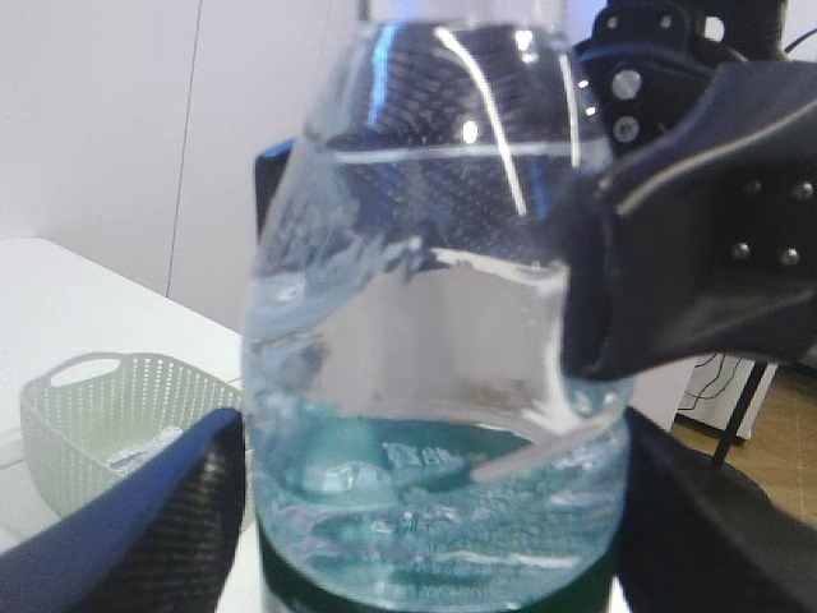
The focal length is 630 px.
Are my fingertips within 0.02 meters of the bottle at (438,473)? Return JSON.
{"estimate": false}
